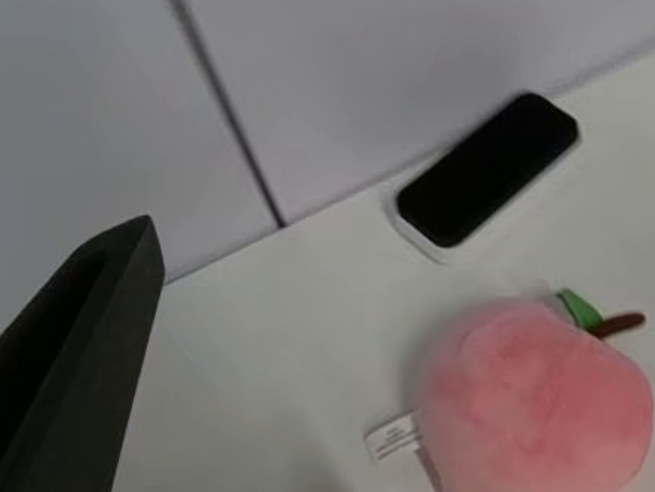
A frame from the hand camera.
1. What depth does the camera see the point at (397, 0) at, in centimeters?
56 cm.
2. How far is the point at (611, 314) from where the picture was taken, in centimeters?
55 cm.
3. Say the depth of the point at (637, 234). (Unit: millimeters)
581 mm.
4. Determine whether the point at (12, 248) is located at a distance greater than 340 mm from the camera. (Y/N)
Y.
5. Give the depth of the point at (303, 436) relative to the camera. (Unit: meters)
0.56 m.
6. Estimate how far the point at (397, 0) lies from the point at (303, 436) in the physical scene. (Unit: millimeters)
258 mm.
